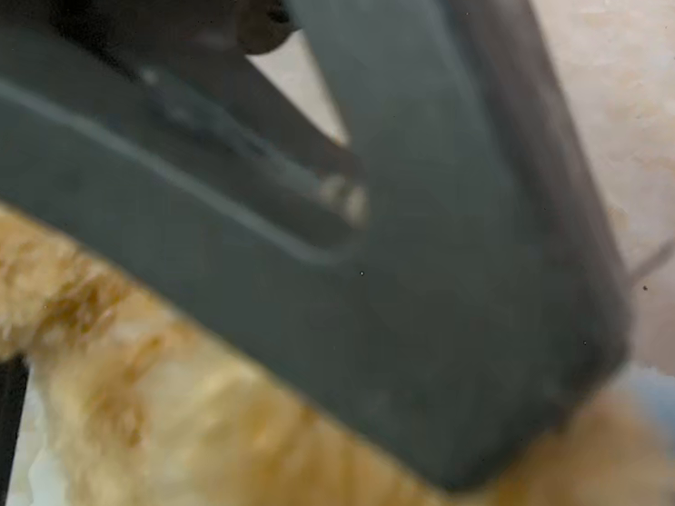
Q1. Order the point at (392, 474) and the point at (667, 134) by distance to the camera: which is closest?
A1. the point at (392, 474)

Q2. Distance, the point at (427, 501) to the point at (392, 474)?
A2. 0.4 cm

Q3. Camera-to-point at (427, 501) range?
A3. 4.5 cm

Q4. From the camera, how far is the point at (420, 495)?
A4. 4.3 cm

